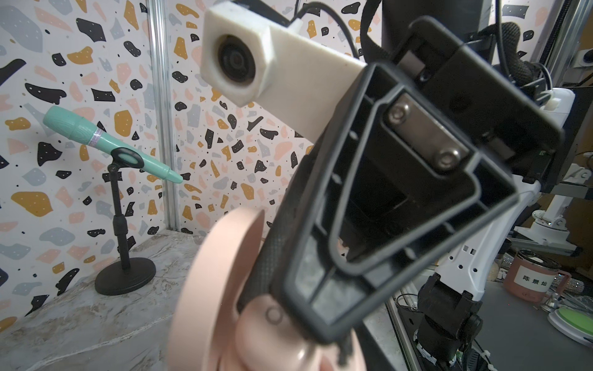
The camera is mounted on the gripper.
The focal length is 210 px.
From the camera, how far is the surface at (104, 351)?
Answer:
346 millimetres
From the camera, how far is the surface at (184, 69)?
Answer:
638 millimetres
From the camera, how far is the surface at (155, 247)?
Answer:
624 millimetres
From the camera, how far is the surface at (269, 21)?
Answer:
95 millimetres
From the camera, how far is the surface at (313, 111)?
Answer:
113 millimetres
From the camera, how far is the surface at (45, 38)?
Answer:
382 millimetres
